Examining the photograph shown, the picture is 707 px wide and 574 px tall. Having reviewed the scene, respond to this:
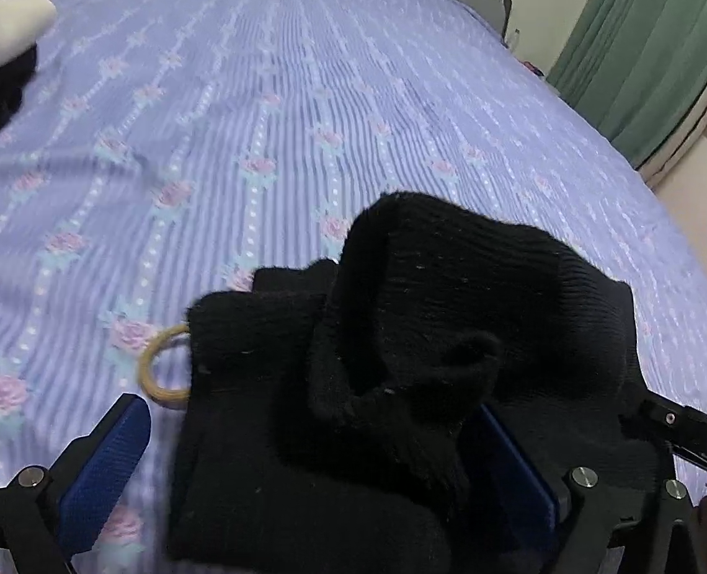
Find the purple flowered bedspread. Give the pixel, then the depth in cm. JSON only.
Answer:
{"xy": [247, 115], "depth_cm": 25.8}

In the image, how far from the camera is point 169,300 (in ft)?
0.506

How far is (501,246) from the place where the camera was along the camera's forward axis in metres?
0.112

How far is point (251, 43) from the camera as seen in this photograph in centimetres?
36.1

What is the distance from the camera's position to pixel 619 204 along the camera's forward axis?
512mm

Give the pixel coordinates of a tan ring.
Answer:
[162,370]

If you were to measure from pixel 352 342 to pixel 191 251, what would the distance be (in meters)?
0.107

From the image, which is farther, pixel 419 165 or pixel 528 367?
pixel 419 165

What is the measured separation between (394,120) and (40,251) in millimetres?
304

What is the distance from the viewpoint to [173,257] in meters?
0.167

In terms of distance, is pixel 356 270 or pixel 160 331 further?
pixel 160 331

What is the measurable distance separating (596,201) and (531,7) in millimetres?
2130

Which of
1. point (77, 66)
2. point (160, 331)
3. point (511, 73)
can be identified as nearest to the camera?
point (160, 331)

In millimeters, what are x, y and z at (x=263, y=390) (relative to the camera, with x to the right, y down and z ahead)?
(-27, 32, 113)

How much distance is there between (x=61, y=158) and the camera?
0.568 ft

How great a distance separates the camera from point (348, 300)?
0.361ft

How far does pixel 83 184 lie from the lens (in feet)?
0.562

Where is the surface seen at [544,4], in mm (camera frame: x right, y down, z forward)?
(1252, -1716, 1636)

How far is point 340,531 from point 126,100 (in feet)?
0.997
